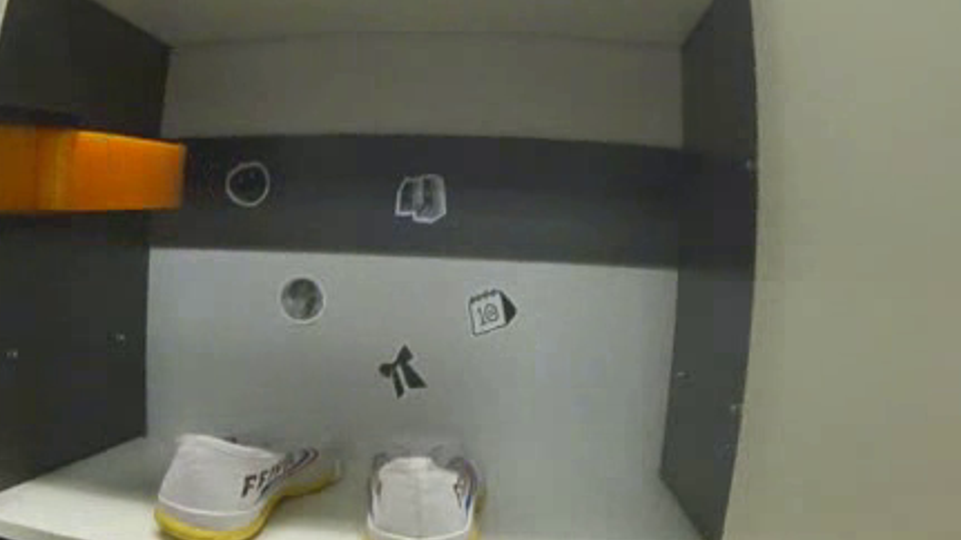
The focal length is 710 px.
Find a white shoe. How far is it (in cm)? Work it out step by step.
Location: (422, 483)
Edge pixels: (371, 505), (480, 517)
Apparent span = sqrt((480 - 371)^2 + (517 - 505)^2) = 110 px
Actual span: about 6.0 cm
Distance from the camera = focal length * actual span / apparent span = 710 * 6.0 / 110 = 38.7 cm
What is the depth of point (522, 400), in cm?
62.0
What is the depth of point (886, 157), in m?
0.202
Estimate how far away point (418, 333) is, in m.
0.622
